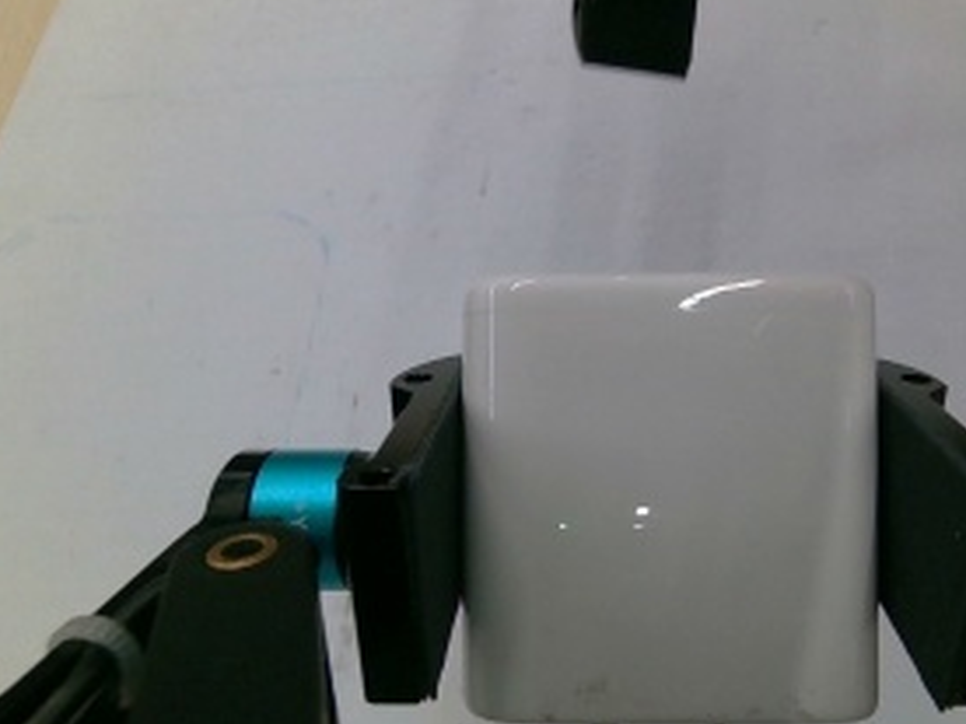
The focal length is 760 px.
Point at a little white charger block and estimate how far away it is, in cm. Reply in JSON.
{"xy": [670, 389], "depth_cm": 8.3}
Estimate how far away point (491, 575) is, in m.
0.089
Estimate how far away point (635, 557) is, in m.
0.086
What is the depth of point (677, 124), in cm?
32.1
